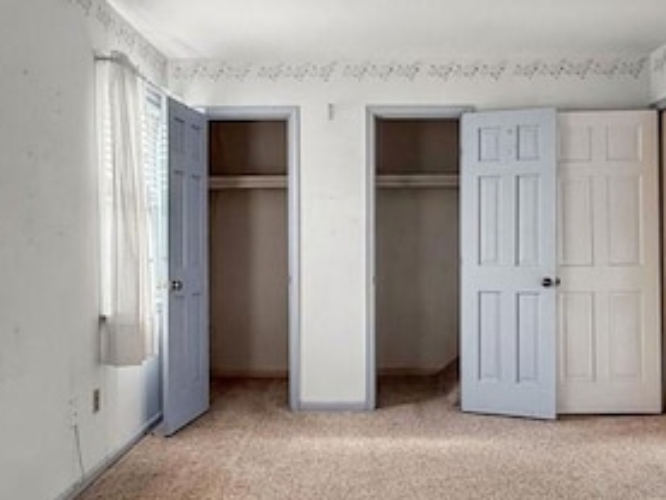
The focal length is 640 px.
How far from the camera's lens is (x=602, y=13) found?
3.70 m

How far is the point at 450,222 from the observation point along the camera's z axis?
5.77 m

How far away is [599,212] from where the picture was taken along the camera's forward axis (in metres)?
4.38

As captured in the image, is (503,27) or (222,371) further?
(222,371)

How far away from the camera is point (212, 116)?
4.70 meters

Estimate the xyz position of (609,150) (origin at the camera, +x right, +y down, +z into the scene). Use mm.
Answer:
(1925, -699, 4384)

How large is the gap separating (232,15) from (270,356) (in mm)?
3145

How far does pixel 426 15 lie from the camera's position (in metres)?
3.72

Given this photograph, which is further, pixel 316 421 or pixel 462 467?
pixel 316 421

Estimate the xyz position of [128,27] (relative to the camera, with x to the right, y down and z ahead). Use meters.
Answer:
(-1.22, -1.34, 3.86)

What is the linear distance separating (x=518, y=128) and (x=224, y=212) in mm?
2722

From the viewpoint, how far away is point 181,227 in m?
4.24

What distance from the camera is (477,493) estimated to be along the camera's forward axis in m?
3.06

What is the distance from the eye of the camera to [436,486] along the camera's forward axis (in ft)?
10.3

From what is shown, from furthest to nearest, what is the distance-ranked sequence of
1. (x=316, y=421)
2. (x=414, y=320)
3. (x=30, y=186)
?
(x=414, y=320)
(x=316, y=421)
(x=30, y=186)

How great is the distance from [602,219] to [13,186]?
11.9 feet

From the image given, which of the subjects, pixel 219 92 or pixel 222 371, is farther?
pixel 222 371

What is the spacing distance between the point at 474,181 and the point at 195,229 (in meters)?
1.99

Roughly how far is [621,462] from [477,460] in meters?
0.78

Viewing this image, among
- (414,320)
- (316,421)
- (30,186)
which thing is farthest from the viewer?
(414,320)

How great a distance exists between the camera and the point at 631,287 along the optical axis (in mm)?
4368

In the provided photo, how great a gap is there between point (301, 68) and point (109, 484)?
2967 millimetres

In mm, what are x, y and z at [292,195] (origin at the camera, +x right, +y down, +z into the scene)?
(-289, -399, 4635)
